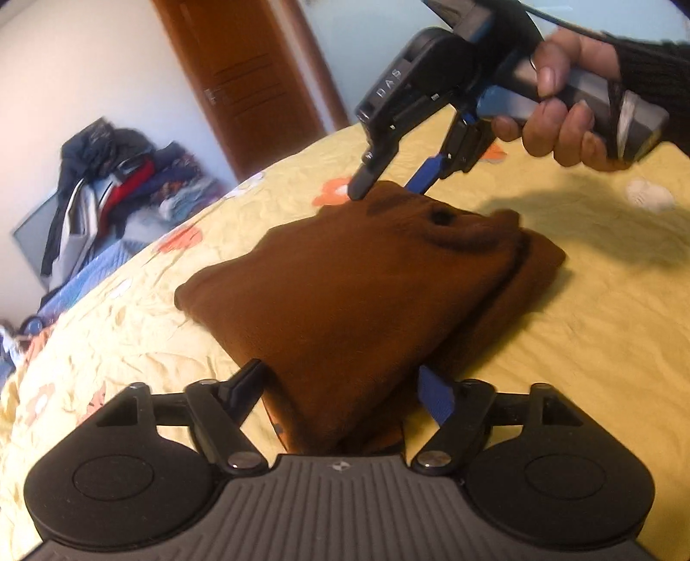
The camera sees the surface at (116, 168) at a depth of 140.5 cm.
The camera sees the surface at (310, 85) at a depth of 230.5 cm.
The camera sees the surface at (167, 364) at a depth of 26.5 cm.
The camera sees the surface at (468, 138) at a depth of 21.1 cm.
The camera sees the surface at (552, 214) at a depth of 23.5 cm.
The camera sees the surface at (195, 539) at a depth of 3.6 cm.
